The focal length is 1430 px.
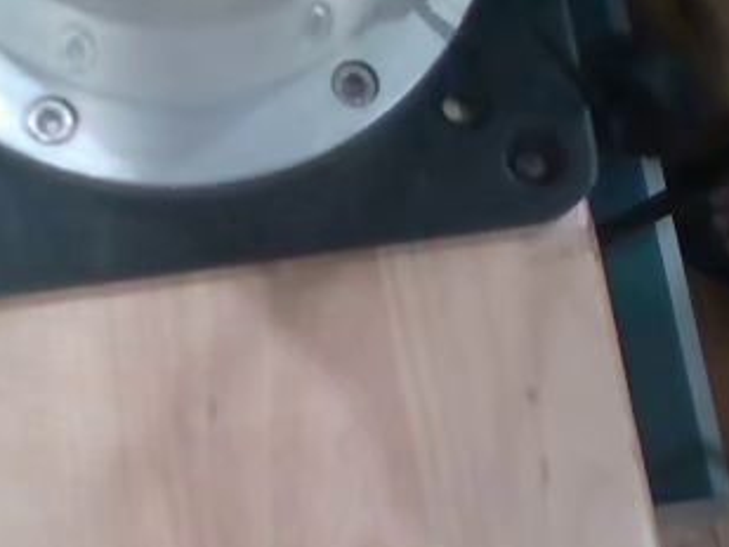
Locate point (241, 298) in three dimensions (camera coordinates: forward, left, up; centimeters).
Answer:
(26.4, 2.3, -0.5)

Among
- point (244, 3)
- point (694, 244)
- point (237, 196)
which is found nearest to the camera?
point (244, 3)

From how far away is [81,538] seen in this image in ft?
0.82

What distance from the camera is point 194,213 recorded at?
0.26m

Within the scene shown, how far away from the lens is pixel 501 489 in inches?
10.35

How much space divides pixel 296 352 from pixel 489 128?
0.06m

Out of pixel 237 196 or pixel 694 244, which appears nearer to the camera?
pixel 237 196

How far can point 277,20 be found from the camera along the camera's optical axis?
0.24 meters

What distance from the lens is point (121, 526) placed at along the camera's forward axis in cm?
25.2

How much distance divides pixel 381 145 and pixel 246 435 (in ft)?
0.19

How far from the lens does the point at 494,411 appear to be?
0.872 ft

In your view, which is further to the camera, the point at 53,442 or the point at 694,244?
the point at 694,244

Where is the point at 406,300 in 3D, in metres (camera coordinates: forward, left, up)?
(0.268, -0.008, -0.005)

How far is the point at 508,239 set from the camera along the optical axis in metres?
0.27

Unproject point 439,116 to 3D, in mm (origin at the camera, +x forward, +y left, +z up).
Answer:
(271, -14, 30)

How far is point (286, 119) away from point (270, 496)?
67mm

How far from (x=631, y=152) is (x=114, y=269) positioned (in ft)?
0.34

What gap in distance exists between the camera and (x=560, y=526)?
26.3cm

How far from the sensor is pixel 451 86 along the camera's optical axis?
27.3 cm

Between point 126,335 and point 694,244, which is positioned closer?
point 126,335

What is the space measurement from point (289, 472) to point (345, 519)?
0.01m

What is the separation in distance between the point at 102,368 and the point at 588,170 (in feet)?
0.32

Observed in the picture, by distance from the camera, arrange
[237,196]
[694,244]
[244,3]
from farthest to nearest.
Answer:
1. [694,244]
2. [237,196]
3. [244,3]
